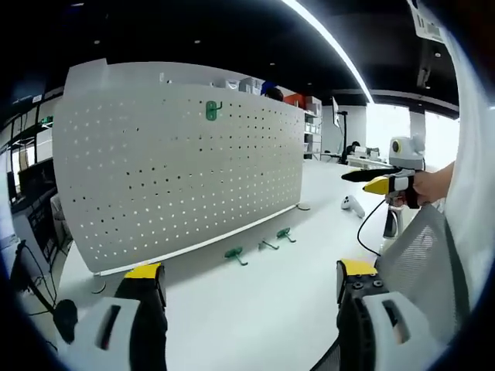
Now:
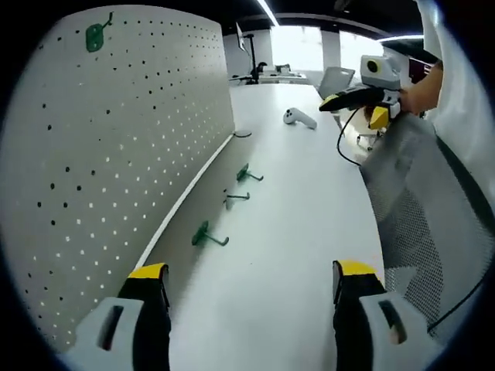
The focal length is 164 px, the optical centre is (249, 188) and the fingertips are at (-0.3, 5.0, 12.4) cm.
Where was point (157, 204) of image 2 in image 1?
[209, 228]
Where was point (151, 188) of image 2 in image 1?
[210, 217]
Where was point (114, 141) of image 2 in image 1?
[198, 179]
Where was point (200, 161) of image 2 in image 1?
[253, 218]
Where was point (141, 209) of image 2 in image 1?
[198, 224]
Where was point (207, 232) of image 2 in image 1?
[238, 255]
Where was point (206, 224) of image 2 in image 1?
[240, 249]
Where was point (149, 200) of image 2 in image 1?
[205, 223]
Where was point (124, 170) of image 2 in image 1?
[198, 197]
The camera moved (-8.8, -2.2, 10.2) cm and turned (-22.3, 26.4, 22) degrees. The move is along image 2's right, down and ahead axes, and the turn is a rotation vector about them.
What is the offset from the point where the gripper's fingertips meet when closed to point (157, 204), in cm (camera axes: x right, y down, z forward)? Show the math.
In image 1: (209, 228)
Lens distortion: too large to triangulate
Estimated depth ≈ 23.4 cm
Right of the camera ≈ -14.9 cm
Down from the camera ≈ 2.5 cm
Offset = (right, down, depth) - fingertips = (-14.9, 2.5, 23.4) - (-0.3, 5.0, 12.4) = (-14.6, -2.5, 11.0) cm
Would closing now pinch that exact spot? no
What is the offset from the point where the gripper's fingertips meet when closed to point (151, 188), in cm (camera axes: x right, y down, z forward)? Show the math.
In image 1: (210, 217)
Lens distortion: too large to triangulate
Estimated depth ≈ 21.8 cm
Right of the camera ≈ -15.1 cm
Down from the camera ≈ 0.0 cm
Offset = (right, down, depth) - fingertips = (-15.1, 0.0, 21.8) - (-0.3, 5.0, 12.4) = (-14.8, -5.0, 9.4) cm
Would closing now pinch that exact spot? no
